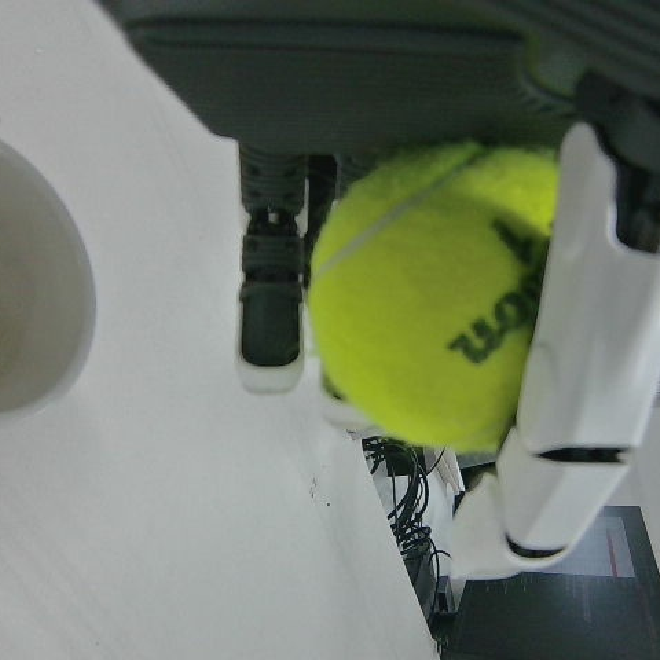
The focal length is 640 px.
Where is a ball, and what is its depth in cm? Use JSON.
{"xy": [428, 271], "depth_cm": 10.3}
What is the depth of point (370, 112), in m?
0.088
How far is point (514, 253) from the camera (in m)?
0.101
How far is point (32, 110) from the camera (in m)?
0.337
